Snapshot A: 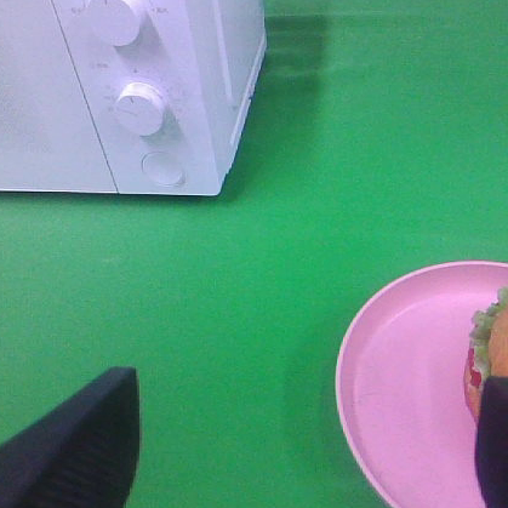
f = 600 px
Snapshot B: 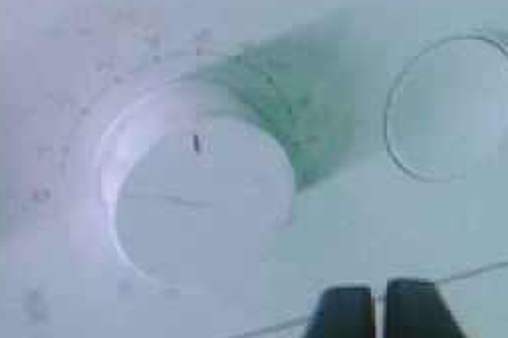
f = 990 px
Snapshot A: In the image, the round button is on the left.
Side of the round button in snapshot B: right.
